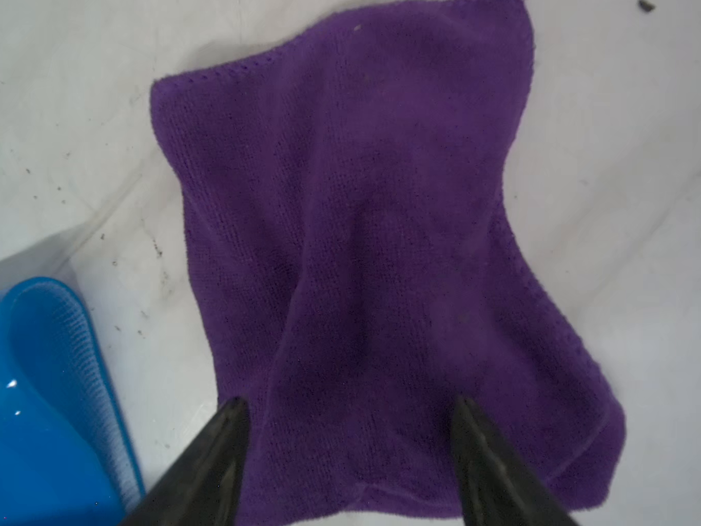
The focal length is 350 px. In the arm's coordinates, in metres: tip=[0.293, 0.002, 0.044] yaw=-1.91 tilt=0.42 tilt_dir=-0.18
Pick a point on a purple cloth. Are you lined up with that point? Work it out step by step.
Purple cloth: pixel (320, 304)
Spot straight below the gripper: (359, 362)
Offset right in the picture ≈ -0.011 m
Offset up in the picture ≈ 0.027 m
Picture right, in the arm's axes = (cos(yaw), sin(yaw)) = (cos(-1.91), sin(-1.91)) = (-0.333, -0.943)
Picture up, in the arm's axes = (-sin(yaw), cos(yaw)) = (0.943, -0.333)
Move = offset right · picture right + offset up · picture up = -0.011 · (-0.333, -0.943) + 0.027 · (0.943, -0.333) = (0.029, 0.001) m
Target = tip + move = (0.293, 0.002) + (0.029, 0.001) = (0.322, 0.003) m
Length of the move = √(0.029² + 0.001²) = 0.029 m
Lined up (within 0.02 m)? 0.029 ≥ 0.02, so no
